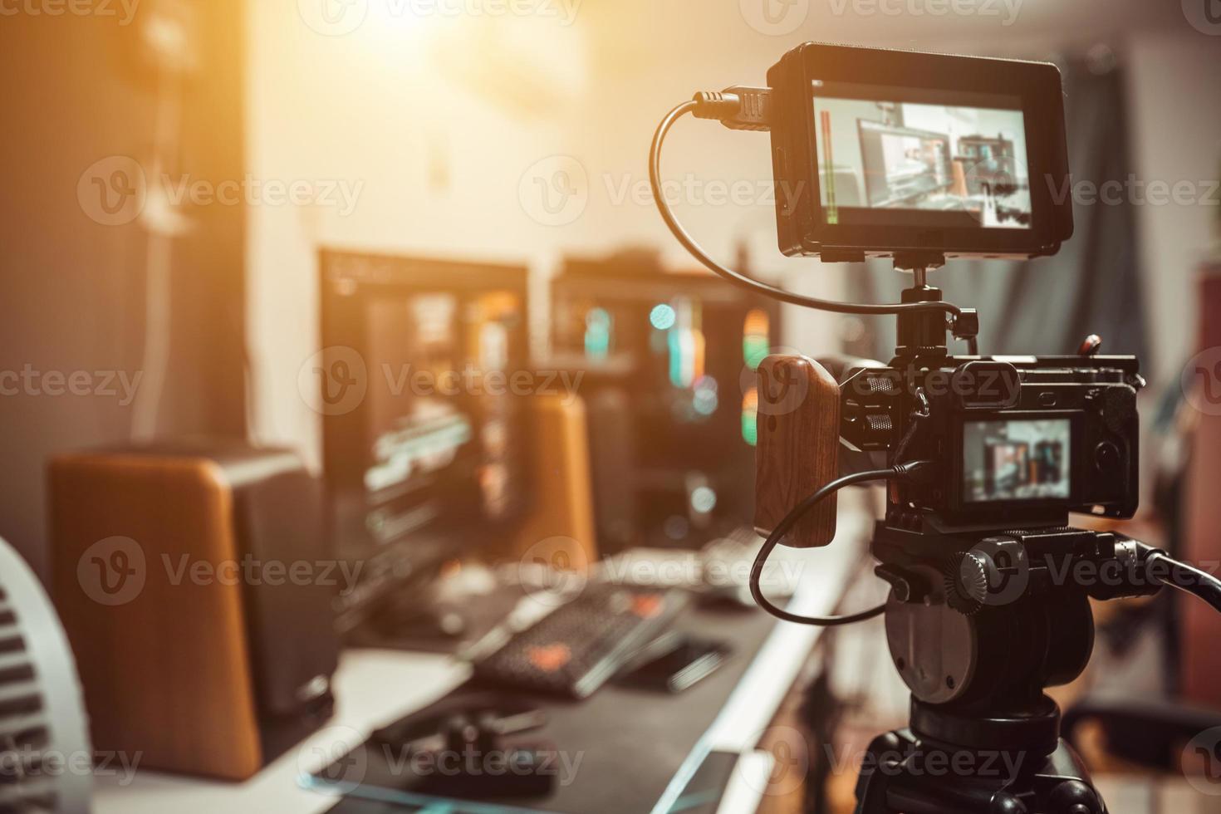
The distance between the lens and the cable connector plug at column 737, row 108 is 25.3 inches.
The distance separating the camera body at column 963, row 431 and the computer monitor at column 419, row 415 is roughly 25.1 inches.
The nearer to the camera, of the spot at pixel column 984, row 386 and the computer monitor at column 419, row 415, is the spot at pixel column 984, row 386.
The distance between the lens and the camera body at column 963, row 431 is 24.3 inches.
The spot at pixel column 59, row 394 appears at a camera distance of 39.7 inches.
The straight-line distance between the cable connector plug at column 737, row 108 and the spot at pixel column 984, row 386 is 7.9 inches.
The actual distance between the spot at pixel column 48, row 146 and the spot at pixel column 59, row 394 is close to 8.3 inches.
Of the two, the spot at pixel column 301, row 305 and the spot at pixel column 48, row 146, the farther is the spot at pixel column 301, row 305.
